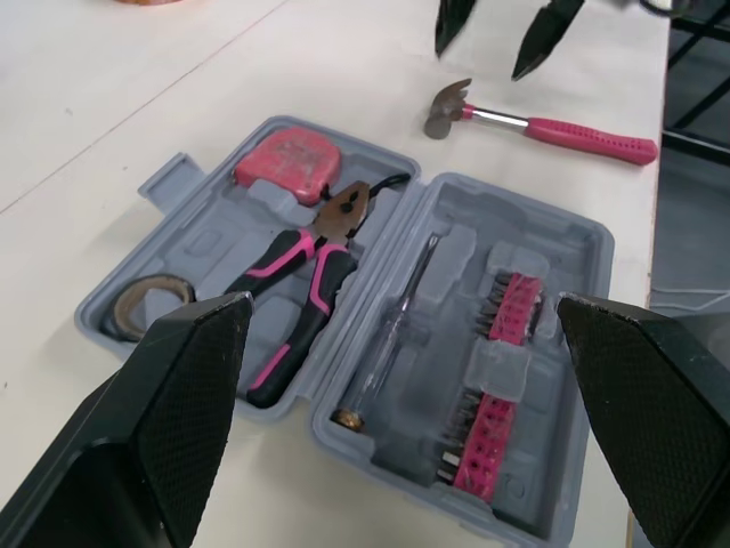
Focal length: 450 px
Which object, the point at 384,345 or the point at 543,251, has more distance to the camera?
the point at 543,251
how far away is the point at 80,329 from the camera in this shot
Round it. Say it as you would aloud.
nine inches
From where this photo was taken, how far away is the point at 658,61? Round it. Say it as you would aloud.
eighteen inches
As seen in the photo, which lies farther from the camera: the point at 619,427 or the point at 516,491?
the point at 516,491
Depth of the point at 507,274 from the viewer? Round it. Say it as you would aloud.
ten inches
